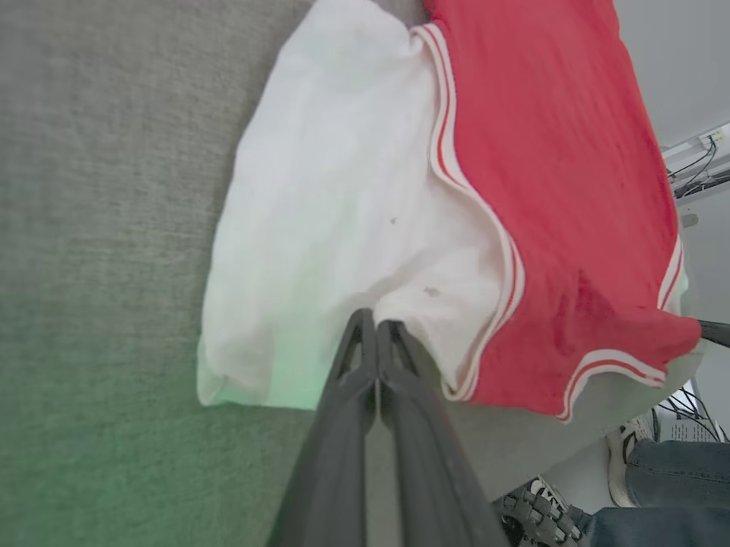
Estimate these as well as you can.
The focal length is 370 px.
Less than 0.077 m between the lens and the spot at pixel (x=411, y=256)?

no

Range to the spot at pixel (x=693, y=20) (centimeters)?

67.5 cm

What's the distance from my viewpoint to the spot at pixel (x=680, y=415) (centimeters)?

99.5 cm

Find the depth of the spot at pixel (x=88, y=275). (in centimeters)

9.4 cm

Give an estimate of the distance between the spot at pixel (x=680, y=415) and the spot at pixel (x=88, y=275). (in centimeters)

136.7 cm

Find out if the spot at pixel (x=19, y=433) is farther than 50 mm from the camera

yes

